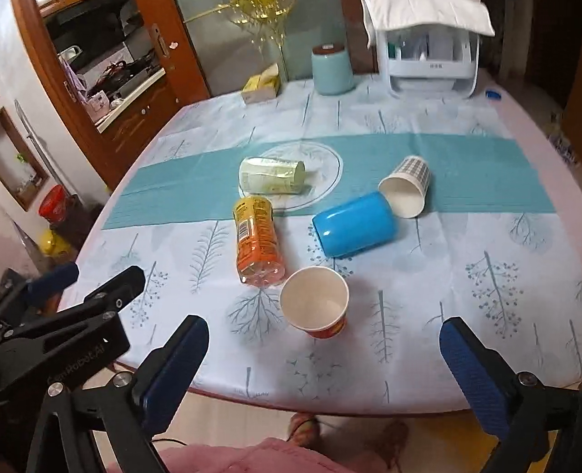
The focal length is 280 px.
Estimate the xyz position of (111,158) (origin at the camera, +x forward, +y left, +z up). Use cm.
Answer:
(138.2, 108.9, 46.2)

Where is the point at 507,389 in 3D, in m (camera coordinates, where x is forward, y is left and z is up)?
(0.057, -0.065, -0.048)

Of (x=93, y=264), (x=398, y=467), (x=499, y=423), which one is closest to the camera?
(x=499, y=423)

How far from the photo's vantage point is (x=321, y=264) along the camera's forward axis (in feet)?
1.316

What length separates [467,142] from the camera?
0.489 metres

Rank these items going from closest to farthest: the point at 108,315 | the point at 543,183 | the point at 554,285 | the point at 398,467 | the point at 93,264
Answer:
the point at 108,315
the point at 554,285
the point at 543,183
the point at 93,264
the point at 398,467

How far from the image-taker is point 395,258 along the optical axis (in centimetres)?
37.6

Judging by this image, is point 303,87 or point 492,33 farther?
point 303,87

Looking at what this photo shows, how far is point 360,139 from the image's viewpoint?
565 mm

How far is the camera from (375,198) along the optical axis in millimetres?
368

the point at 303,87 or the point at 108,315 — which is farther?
the point at 303,87

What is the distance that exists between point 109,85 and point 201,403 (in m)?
1.997

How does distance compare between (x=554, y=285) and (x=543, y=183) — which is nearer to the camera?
(x=554, y=285)

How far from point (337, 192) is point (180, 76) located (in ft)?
2.893

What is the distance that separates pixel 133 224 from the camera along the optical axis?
1.936 ft

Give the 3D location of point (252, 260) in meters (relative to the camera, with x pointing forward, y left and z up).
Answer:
(0.357, 0.050, -0.030)

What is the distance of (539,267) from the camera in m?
0.292

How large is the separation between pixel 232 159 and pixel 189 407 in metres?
1.084

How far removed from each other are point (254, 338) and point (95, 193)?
1.723 meters

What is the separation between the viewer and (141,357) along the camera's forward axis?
1.243ft

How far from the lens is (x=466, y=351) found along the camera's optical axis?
0.083m

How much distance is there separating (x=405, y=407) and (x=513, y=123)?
69.8 centimetres

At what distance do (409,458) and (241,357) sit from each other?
0.894 m
